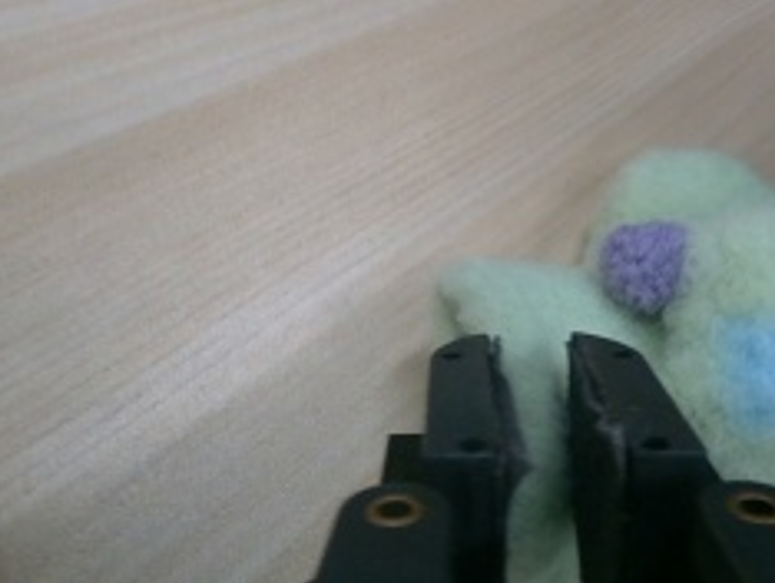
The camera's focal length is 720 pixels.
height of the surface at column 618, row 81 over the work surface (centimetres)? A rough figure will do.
0 centimetres

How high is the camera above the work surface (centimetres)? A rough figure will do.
12 centimetres

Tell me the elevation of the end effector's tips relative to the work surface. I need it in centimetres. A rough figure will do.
3 centimetres

